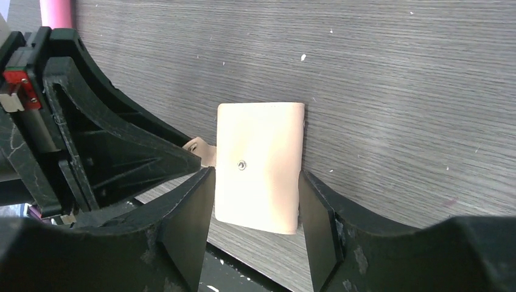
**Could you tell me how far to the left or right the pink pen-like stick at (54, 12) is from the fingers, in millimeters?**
That's 272 mm to the left.

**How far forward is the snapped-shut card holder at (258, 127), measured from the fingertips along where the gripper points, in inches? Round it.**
About 3 in along the axis.

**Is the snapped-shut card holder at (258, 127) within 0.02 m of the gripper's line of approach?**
no

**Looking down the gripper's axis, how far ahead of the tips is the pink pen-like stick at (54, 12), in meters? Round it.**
The pink pen-like stick at (54, 12): 0.28 m.

